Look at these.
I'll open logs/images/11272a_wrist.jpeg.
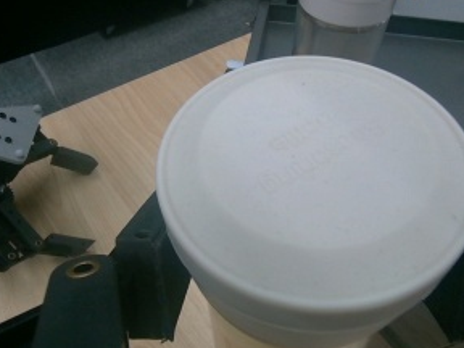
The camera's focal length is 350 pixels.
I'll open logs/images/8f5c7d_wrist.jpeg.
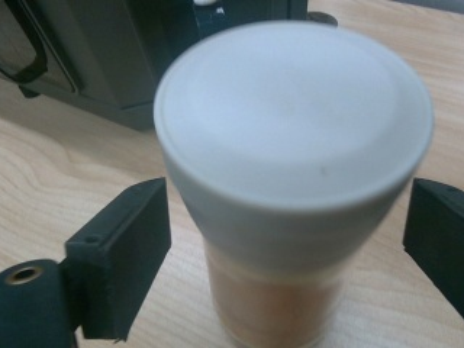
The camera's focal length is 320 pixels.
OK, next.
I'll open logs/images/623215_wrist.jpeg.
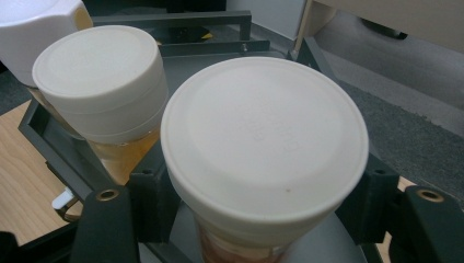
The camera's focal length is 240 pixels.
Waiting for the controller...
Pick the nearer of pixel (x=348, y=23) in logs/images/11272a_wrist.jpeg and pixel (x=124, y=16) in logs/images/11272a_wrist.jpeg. Pixel (x=348, y=23) in logs/images/11272a_wrist.jpeg is nearer the lens.
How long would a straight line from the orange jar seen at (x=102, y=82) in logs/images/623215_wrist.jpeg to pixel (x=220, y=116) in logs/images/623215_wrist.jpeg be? The distance is about 5.9 centimetres.
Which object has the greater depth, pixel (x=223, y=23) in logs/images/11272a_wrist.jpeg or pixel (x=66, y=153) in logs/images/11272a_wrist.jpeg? Farther: pixel (x=223, y=23) in logs/images/11272a_wrist.jpeg
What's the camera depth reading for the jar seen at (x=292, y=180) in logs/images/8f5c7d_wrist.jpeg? About 4.7 centimetres from the camera.
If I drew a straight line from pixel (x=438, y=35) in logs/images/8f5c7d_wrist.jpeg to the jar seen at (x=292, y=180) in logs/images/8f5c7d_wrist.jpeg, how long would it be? roughly 33.0 centimetres
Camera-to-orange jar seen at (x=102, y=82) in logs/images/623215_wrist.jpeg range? It's roughly 9.6 centimetres from the lens.
